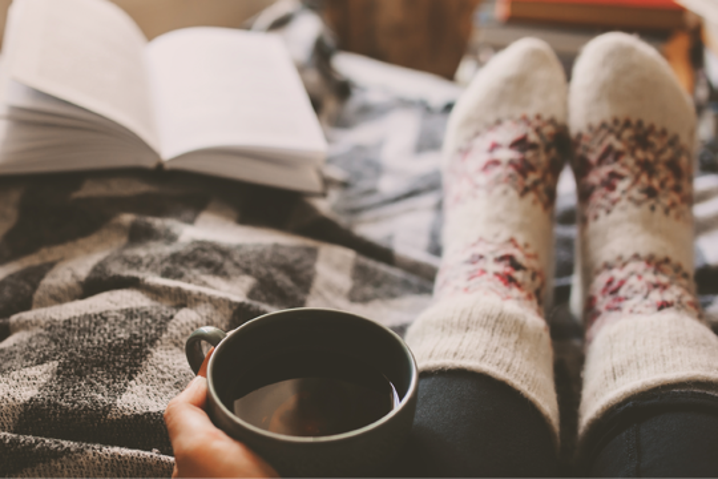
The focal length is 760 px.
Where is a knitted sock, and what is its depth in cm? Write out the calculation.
Location: (500, 228)
Endpoints: (487, 371), (519, 41)
Size in the image = √((519 - 487)² + (371 - 41)²) = 332 px
Physical size ≈ 27.8 cm
Depth = focal length × physical size / size in the image = 760 × 27.8 / 332 = 63.6 cm
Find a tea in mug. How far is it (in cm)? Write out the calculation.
Location: (313, 394)
Endpoints: (233, 397), (396, 394)
Size in the image = √((396 - 233)² + (397 - 394)²) = 163 px
Physical size ≈ 7.9 cm
Depth = focal length × physical size / size in the image = 760 × 7.9 / 163 = 36.8 cm
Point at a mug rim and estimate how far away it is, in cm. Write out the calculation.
Location: (334, 435)
Endpoints: (209, 390), (416, 379)
Size in the image = √((416 - 209)² + (390 - 379)²) = 207 px
Physical size ≈ 9.2 cm
Depth = focal length × physical size / size in the image = 760 × 9.2 / 207 = 33.8 cm
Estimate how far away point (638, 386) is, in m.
0.455
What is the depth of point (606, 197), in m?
0.673
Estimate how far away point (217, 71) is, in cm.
76.2
